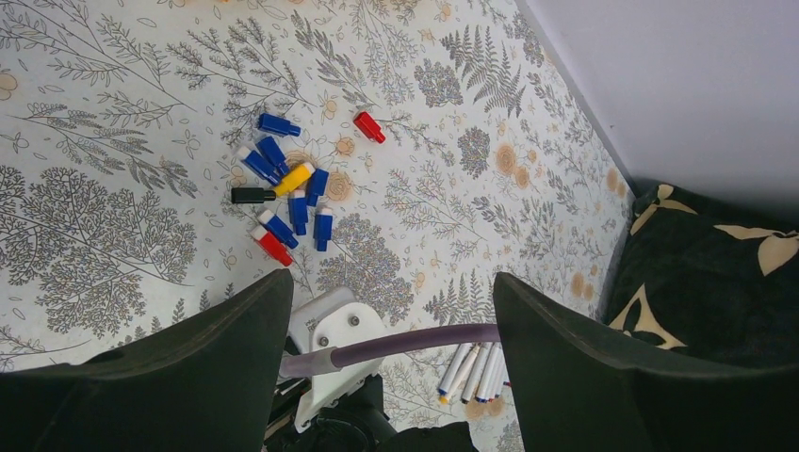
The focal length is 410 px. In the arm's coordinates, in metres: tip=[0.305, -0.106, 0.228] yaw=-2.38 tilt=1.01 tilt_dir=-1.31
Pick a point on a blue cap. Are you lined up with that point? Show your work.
Blue cap: pixel (268, 146)
Where the gripper would land if lowered straight down: (229, 244)
Gap right in the image ≈ 0.028 m
Gap up in the image ≈ 0.080 m
Image right, in the arm's axes = (cos(yaw), sin(yaw)) = (cos(-2.38), sin(-2.38)) = (-0.724, -0.690)
Image up, in the arm's axes = (-sin(yaw), cos(yaw)) = (0.690, -0.724)
Move = gap right · image right + gap up · image up = 0.028 · (-0.724, -0.690) + 0.080 · (0.690, -0.724) = (0.035, -0.077) m
Goal = tip + move = (0.305, -0.106) + (0.035, -0.077) = (0.340, -0.183) m
Length of the move = √(0.035² + (-0.077)²) = 0.085 m
Lined up (within 0.02 m)? 0.085 ≥ 0.02, so no
